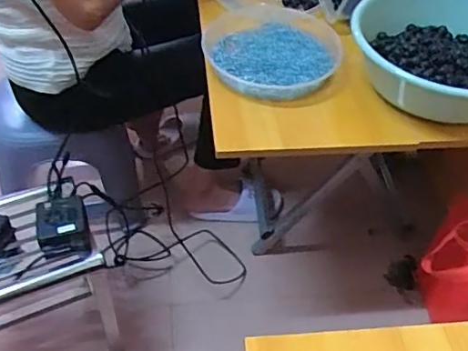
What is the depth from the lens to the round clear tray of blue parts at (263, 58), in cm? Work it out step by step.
Opposite edges: (202, 38), (341, 61)
Actual span across the line of sight ≈ 24.1 cm
Span in pixels = √((341 - 202)² + (61 - 38)²) = 141 px
Focal length ≈ 550 px
Distance = focal length · actual span / span in pixels = 550 · 24.1 / 141 = 94.0 cm
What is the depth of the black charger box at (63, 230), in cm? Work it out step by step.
Opposite edges: (58, 198), (67, 253)
Actual span across the line of sight ≈ 9.0 cm
Span in pixels = √((67 - 58)² + (253 - 198)²) = 56 px
Distance = focal length · actual span / span in pixels = 550 · 9.0 / 56 = 88.4 cm
